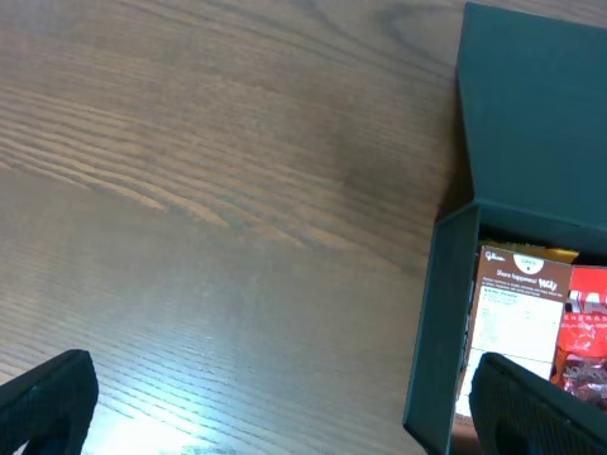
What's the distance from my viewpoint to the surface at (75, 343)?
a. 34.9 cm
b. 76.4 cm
a
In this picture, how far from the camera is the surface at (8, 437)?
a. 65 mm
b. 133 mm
a
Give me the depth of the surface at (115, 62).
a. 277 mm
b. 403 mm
b
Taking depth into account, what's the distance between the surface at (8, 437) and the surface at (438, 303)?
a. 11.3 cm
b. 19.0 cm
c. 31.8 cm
c
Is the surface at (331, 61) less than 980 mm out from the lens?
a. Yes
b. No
a
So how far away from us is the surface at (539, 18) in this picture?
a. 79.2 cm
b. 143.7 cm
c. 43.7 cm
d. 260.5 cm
c
